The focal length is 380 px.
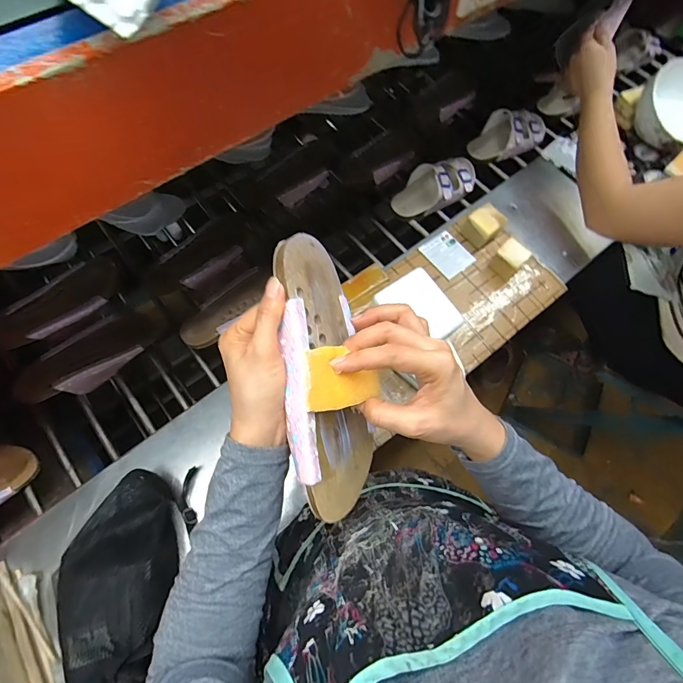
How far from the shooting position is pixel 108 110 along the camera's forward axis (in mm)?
241

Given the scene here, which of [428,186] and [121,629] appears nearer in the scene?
[121,629]

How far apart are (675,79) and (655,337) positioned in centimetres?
62.0

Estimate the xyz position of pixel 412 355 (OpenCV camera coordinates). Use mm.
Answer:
(49, 10, 267)

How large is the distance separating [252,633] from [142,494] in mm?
250

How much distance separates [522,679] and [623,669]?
46 millimetres

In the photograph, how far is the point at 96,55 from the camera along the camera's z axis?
21.5 centimetres

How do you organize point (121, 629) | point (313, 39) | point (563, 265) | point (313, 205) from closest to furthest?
point (313, 39)
point (121, 629)
point (563, 265)
point (313, 205)

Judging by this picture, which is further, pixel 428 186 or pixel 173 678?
pixel 428 186

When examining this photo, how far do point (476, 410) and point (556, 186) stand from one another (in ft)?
2.54

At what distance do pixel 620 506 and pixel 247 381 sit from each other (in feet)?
5.22

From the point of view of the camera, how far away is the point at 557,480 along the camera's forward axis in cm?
31.8

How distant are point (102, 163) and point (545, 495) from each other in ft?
1.37

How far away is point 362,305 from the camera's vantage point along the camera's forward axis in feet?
2.12

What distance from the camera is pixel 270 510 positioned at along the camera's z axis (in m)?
0.31

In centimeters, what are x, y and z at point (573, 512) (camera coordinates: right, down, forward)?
(19.2, 14.1, 31.5)

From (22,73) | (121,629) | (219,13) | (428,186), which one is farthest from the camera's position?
(428,186)

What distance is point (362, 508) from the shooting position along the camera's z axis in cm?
37.6

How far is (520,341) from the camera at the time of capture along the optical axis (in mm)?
1620

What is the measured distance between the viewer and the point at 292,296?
0.30 metres

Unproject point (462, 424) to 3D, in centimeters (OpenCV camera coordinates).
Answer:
(9.1, 6.2, 28.7)

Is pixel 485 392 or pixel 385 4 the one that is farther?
pixel 485 392

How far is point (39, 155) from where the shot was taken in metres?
0.23
